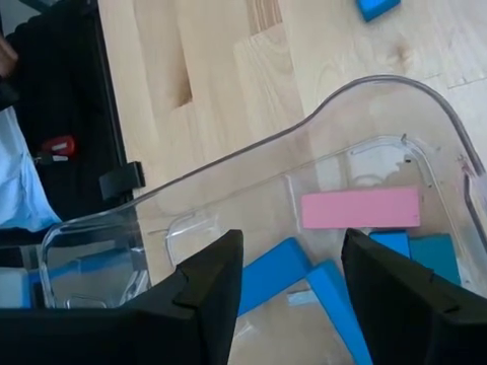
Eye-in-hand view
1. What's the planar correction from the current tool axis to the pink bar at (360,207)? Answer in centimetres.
right by 5.0 centimetres / down by 3.3 centimetres
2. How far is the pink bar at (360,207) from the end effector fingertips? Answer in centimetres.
approx. 11.6 centimetres
